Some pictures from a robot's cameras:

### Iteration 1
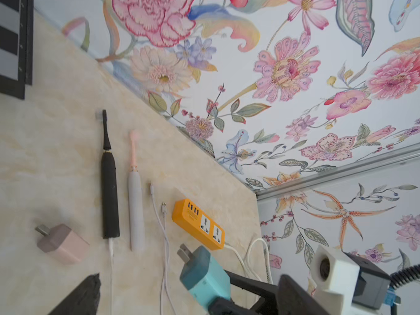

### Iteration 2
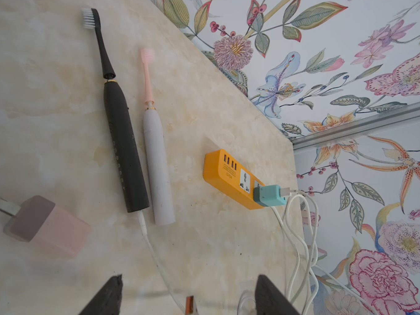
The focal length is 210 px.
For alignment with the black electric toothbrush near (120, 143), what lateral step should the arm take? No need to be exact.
Left: 7 cm
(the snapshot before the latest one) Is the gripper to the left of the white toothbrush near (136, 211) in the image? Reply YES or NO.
NO
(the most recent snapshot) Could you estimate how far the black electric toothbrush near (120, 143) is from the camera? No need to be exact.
22 cm
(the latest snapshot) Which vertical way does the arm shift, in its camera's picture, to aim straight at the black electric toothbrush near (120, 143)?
Up
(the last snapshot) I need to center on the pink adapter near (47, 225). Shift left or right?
Left
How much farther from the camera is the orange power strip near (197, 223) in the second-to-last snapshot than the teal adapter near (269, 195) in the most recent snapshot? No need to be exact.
11 cm
